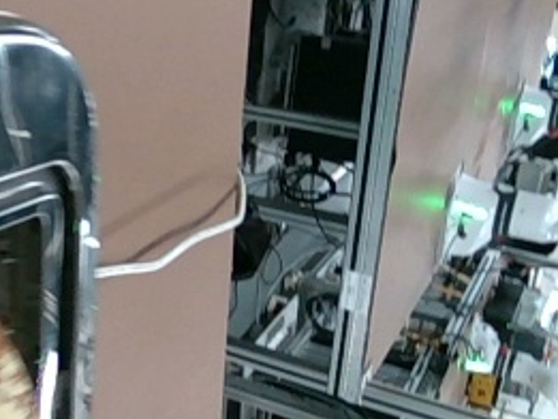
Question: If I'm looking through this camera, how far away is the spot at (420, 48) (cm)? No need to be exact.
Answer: Estimated at 141 centimeters.

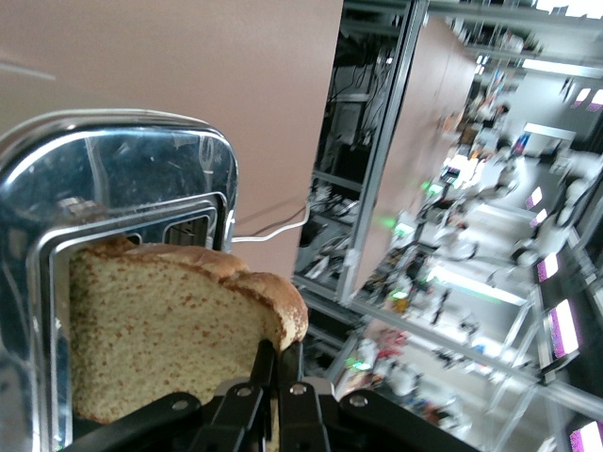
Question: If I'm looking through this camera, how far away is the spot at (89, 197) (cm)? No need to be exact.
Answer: Estimated at 15 centimeters.

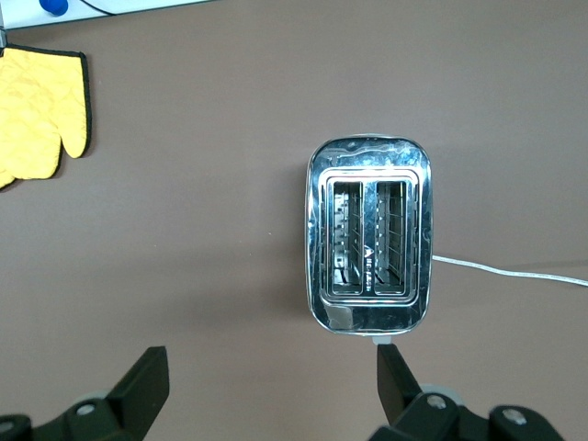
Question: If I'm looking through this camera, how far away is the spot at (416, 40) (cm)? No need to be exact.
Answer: Estimated at 58 centimeters.

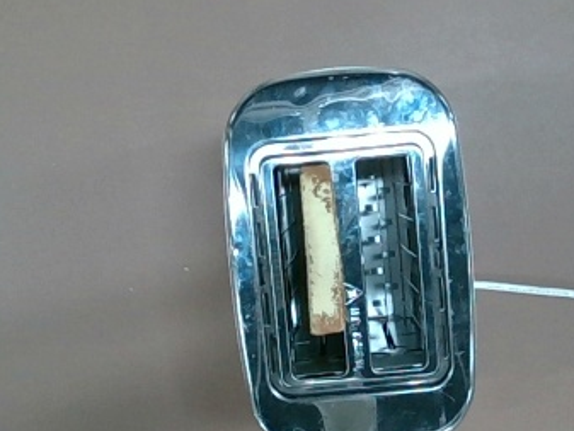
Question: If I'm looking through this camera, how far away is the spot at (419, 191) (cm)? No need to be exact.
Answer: Estimated at 41 centimeters.

